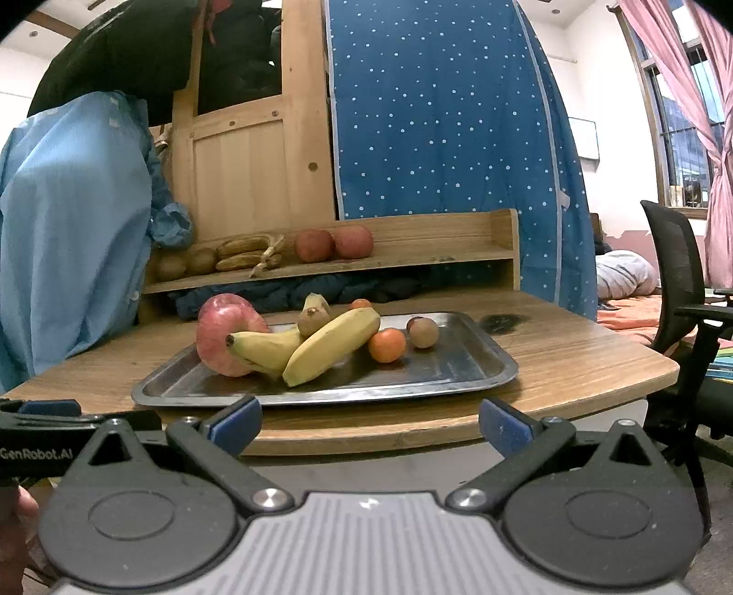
Q1. Between the point at (x=569, y=94) and the point at (x=489, y=139), which is at greater depth?
A1. The point at (x=569, y=94) is farther.

Q2. The point at (x=600, y=105) — depth?
A2. Around 2.295m.

Q3. Checking: how far is the point at (x=466, y=233) from my camera right now?
A3. Around 0.615m.

Q4. how far the point at (x=275, y=340) from the point at (x=466, y=233)
A4. 0.476m or so.

Q5. Of the point at (x=612, y=203) and the point at (x=275, y=340), which lies nearer to the camera?
A5. The point at (x=275, y=340) is nearer.

Q6. In the actual world, the point at (x=489, y=139) is how far from the point at (x=569, y=94)?
A6. My estimate is 3.321m.

